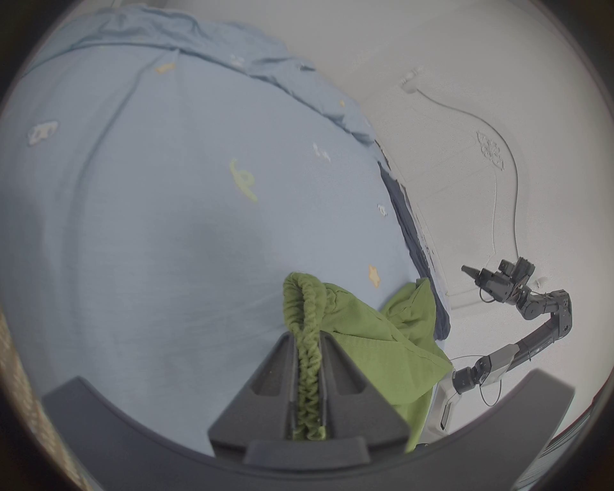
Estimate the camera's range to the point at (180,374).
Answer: About 6.5 cm
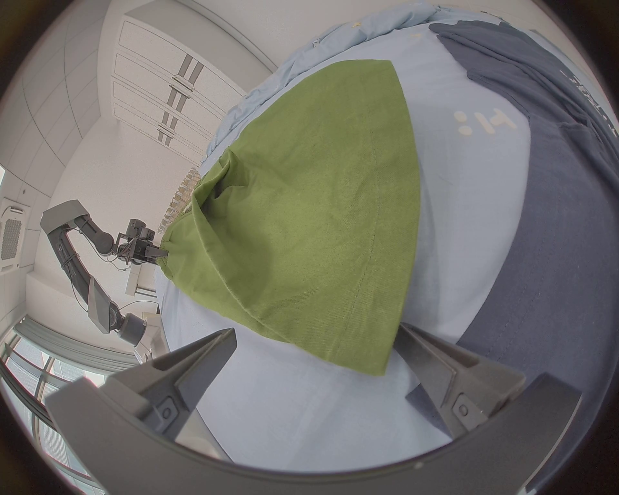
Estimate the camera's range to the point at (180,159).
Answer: About 185.2 cm
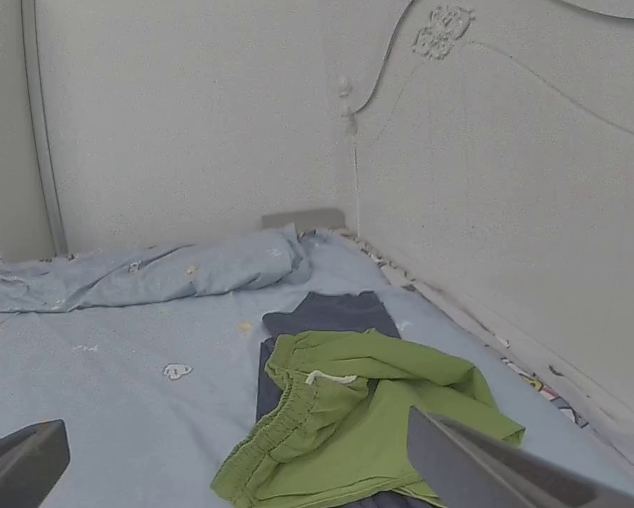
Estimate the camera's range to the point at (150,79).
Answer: About 161.8 cm
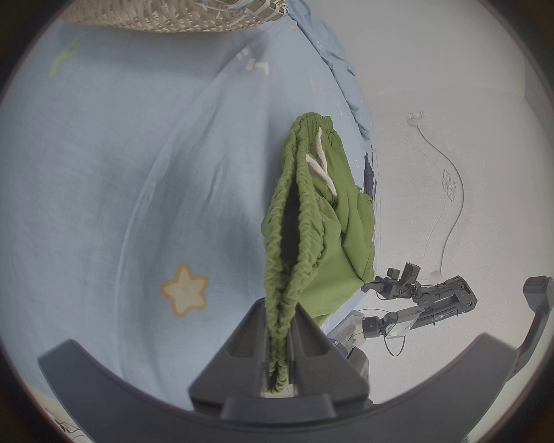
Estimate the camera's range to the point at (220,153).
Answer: About 11.3 cm
